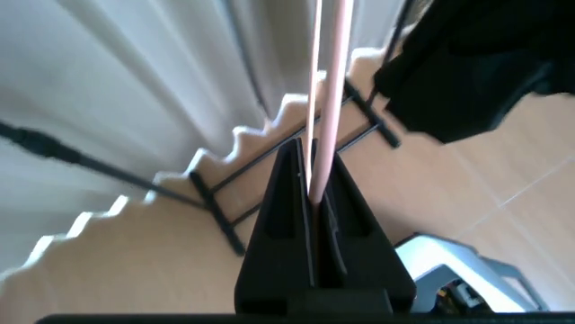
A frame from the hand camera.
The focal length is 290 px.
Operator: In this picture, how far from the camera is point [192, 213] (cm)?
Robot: About 116.1 cm
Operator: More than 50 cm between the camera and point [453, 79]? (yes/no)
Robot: No
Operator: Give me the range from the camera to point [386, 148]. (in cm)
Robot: About 116.7 cm
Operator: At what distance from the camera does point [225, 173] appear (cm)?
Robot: About 119.2 cm
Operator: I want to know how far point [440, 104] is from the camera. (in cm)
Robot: About 39.9 cm
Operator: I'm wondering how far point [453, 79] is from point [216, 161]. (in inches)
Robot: About 38.8 in
